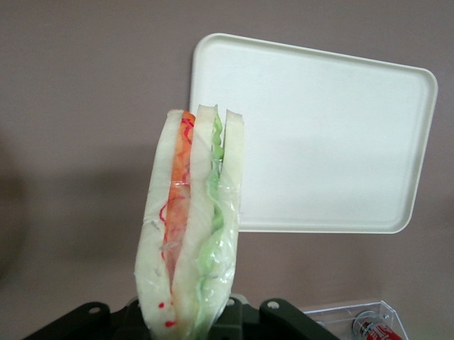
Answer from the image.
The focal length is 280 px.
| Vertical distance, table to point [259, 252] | 0.000 meters |
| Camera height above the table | 0.383 meters |
